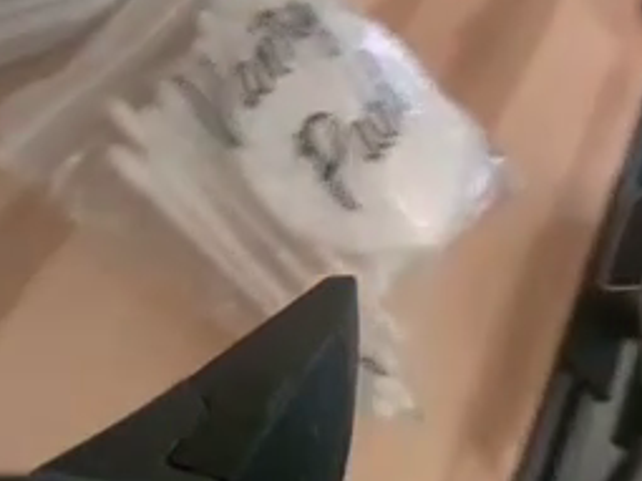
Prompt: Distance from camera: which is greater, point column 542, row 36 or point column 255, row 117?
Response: point column 542, row 36

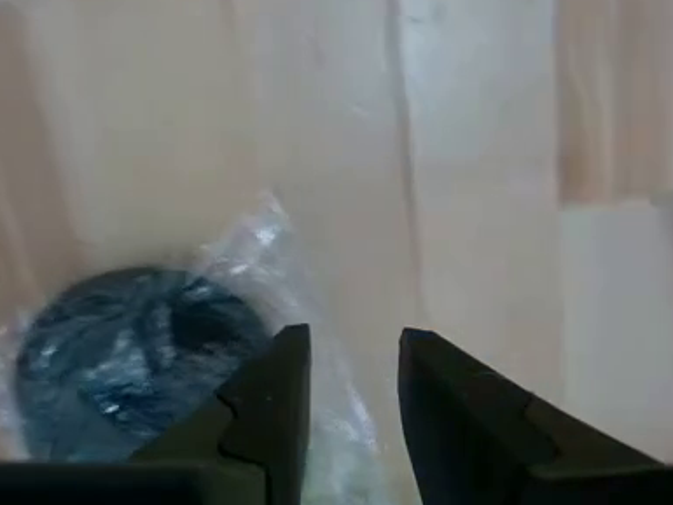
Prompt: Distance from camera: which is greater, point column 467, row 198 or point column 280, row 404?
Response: point column 467, row 198

